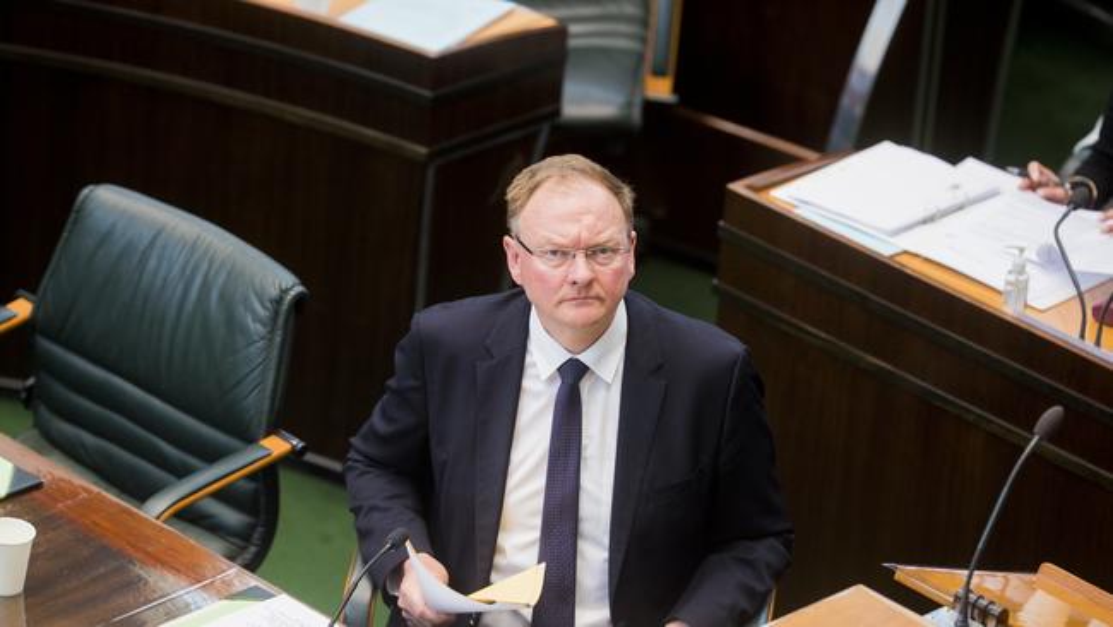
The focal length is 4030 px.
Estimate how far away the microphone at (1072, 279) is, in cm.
736.7
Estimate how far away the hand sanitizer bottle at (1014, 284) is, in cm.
711.7
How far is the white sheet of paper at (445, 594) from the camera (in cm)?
552.0
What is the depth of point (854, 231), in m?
7.68
